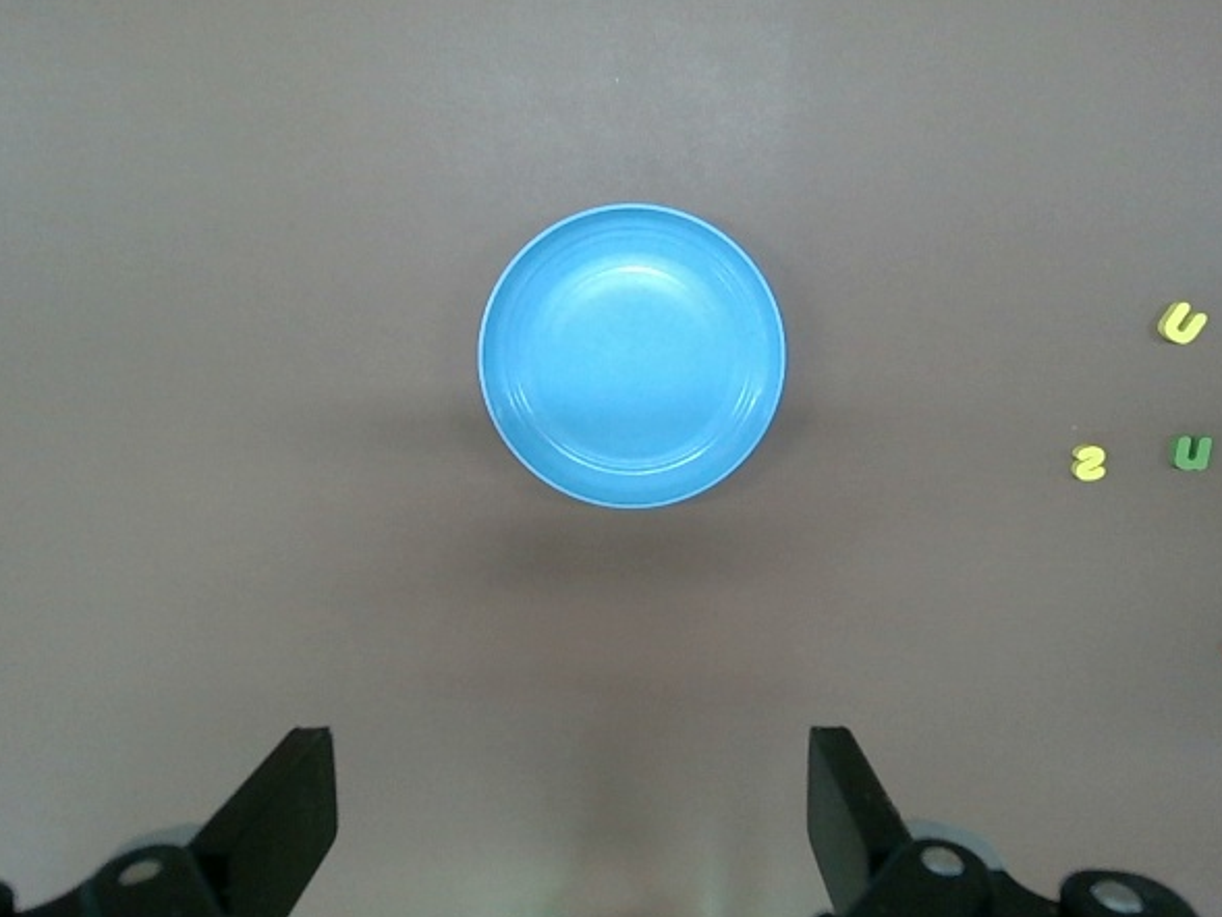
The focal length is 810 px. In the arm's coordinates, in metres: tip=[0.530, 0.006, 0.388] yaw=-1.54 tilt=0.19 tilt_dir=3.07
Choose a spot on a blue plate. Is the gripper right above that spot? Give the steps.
Blue plate: pixel (633, 353)
Going straight down, the gripper lands at: (619, 377)
Offset right in the picture ~ 0.009 m
Offset up in the picture ~ 0.016 m
Picture right, in the arm's axes = (cos(yaw), sin(yaw)) = (cos(-1.54), sin(-1.54)) = (0.031, -1.000)
Picture up, in the arm's axes = (-sin(yaw), cos(yaw)) = (1.000, 0.031)
Move = offset right * picture right + offset up * picture up = 0.009 * (0.031, -1.000) + 0.016 * (1.000, 0.031) = (0.016, -0.009) m
Goal = tip + move = (0.530, 0.006) + (0.016, -0.009) = (0.546, -0.003) m
Distance to move = sqrt(0.016**2 + (-0.009)**2) = 0.018 m
Lined up (within 0.02 m)? 0.018 < 0.02, so yes
